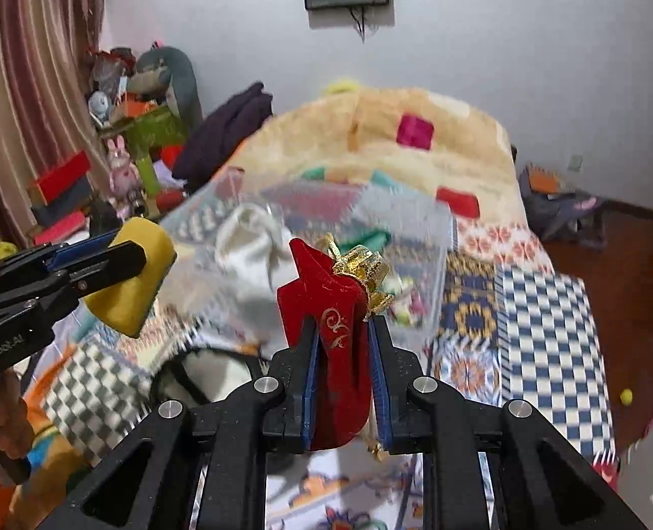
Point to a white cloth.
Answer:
(248,254)

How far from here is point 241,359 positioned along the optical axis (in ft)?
0.790

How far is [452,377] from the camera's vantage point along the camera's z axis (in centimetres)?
22.5

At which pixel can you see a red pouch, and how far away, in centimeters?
[329, 319], 10.4 centimeters

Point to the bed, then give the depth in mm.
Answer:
(541, 319), 257 mm

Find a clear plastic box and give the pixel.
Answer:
[415, 239]

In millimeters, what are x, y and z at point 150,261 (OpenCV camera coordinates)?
(-97, -1, 151)

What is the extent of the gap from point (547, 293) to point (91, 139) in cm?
208.0

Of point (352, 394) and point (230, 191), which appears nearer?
point (352, 394)

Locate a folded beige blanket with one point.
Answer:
(390, 138)

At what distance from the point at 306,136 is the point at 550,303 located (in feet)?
2.169

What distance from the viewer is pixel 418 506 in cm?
15.2

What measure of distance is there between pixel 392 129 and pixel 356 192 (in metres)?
0.436

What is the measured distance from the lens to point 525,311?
267 millimetres

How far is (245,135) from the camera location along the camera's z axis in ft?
2.765

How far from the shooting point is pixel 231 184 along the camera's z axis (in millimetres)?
348

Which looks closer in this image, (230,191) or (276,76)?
(230,191)

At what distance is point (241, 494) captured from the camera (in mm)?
44

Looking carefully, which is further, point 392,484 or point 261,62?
point 261,62

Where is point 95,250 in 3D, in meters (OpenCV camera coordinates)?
(-0.139, -0.007, 0.149)

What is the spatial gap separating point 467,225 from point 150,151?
132.8 centimetres

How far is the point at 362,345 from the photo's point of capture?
0.358 feet

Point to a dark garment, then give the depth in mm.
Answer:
(233, 123), 849 mm
